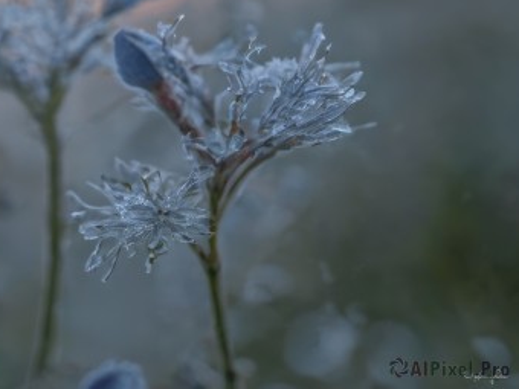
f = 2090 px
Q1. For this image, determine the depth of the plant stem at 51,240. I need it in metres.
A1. 0.335

